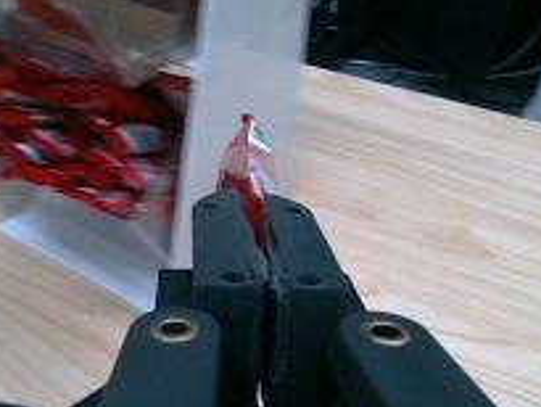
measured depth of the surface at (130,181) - 23.4 centimetres
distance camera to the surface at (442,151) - 43.1 centimetres
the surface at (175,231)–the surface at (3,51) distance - 10.9 centimetres
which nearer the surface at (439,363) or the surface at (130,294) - the surface at (439,363)
